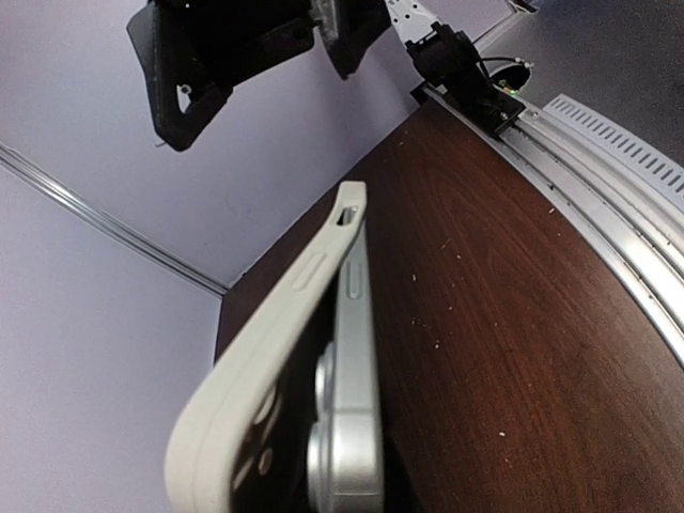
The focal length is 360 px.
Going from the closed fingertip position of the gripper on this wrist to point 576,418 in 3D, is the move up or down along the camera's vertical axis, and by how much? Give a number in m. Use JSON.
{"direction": "down", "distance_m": 0.065}

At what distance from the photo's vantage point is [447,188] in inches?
18.88

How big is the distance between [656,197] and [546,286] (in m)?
0.142

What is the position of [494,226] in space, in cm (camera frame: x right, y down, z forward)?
(16.3, -4.7, 38.7)

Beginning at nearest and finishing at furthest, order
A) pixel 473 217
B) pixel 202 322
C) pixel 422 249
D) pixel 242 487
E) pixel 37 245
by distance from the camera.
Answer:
pixel 242 487, pixel 473 217, pixel 422 249, pixel 37 245, pixel 202 322

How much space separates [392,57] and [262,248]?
22.00 inches

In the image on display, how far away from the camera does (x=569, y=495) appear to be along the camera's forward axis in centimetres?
19.9

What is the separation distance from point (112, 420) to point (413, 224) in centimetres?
62.7

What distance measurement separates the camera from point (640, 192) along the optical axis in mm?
263

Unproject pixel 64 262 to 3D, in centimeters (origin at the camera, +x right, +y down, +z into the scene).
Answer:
(-63.9, -1.1, 62.8)

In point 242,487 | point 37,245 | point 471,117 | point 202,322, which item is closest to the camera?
point 242,487

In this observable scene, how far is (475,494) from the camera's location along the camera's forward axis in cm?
25.2

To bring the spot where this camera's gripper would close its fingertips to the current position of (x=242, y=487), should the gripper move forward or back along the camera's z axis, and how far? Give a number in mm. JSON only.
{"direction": "back", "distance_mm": 49}

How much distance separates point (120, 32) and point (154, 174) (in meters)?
0.334

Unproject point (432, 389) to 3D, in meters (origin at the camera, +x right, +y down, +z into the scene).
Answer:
(0.081, 0.123, 0.342)

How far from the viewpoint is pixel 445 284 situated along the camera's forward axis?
1.311 ft

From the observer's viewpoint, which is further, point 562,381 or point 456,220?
point 456,220

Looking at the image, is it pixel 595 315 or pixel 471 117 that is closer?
pixel 595 315

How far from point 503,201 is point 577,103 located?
0.572ft

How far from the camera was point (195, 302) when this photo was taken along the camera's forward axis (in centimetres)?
87.5

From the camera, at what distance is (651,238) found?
0.786ft

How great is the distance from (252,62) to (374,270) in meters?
0.371

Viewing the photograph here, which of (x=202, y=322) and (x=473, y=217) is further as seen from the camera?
(x=202, y=322)

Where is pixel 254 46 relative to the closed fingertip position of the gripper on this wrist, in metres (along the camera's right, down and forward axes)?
(-0.050, -0.164, 0.060)

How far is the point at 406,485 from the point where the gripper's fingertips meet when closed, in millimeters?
266

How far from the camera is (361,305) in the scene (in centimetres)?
7.9

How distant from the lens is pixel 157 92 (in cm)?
10.7
